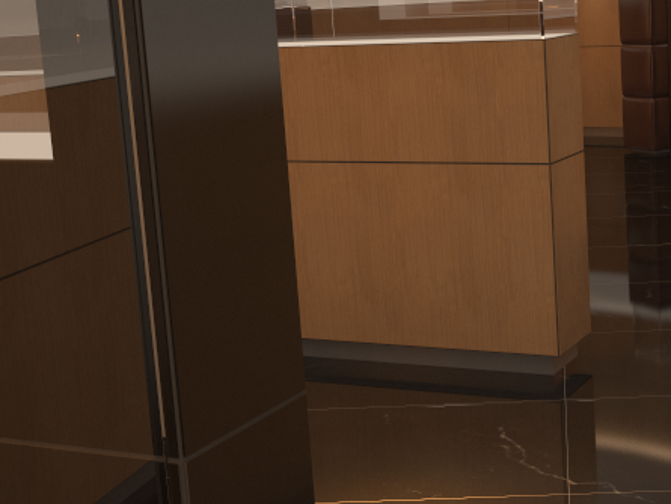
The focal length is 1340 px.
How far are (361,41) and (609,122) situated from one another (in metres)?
8.10

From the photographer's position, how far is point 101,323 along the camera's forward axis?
2155 mm

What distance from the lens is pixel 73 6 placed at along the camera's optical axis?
81.6 inches

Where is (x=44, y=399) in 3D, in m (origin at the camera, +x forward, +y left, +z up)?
(2.01, 0.41, -0.21)

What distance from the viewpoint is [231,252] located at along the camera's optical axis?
2450 mm

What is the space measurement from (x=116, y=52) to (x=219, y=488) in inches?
31.4

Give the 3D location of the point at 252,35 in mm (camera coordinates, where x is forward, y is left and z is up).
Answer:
(2478, 150, 397)

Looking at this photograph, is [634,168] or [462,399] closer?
[462,399]

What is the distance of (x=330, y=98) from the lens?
5957 millimetres

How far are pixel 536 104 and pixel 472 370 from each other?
1240 millimetres

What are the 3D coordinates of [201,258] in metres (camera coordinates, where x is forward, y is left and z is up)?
(2.37, 0.23, -0.01)

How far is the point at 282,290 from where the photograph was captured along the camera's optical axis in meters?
2.60

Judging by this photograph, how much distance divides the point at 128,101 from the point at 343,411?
3.43 m

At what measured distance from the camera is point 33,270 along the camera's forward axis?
1.98 meters

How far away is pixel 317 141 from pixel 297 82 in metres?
0.28

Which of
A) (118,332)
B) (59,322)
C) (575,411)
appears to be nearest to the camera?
(59,322)

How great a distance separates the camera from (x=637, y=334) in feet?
20.5

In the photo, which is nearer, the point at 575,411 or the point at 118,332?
the point at 118,332

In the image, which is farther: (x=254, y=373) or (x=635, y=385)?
(x=635, y=385)

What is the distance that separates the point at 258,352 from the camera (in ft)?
8.32

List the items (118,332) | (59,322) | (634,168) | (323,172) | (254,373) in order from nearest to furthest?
(59,322) < (118,332) < (254,373) < (323,172) < (634,168)

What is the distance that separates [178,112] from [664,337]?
431 centimetres

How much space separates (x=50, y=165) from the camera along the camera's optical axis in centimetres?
202
